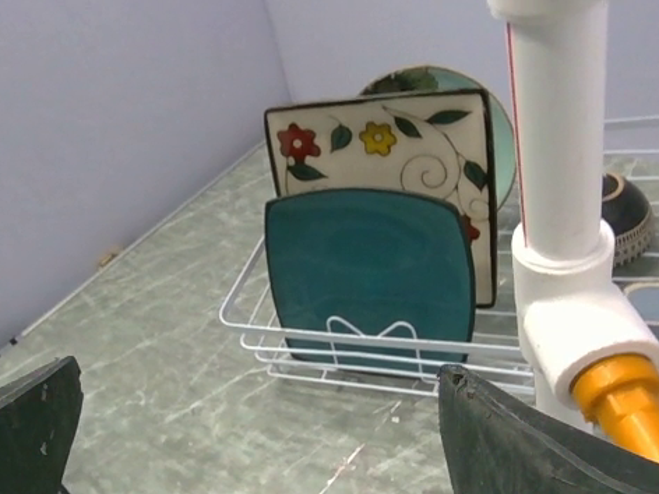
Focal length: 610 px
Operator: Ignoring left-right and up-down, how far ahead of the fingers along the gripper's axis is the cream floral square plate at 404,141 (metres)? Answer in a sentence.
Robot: In the pointing direction, the distance still to close between the jaws and the cream floral square plate at 404,141 is 0.378 m.
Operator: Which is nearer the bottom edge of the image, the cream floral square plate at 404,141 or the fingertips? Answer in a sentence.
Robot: The fingertips are nearer the bottom of the image than the cream floral square plate at 404,141.
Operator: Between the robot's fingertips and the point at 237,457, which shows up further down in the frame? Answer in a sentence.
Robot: The point at 237,457 is further down in the frame.
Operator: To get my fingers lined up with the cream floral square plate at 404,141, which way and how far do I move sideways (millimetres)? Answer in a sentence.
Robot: The side-to-side move that centers the gripper on the cream floral square plate at 404,141 is 118 mm right.
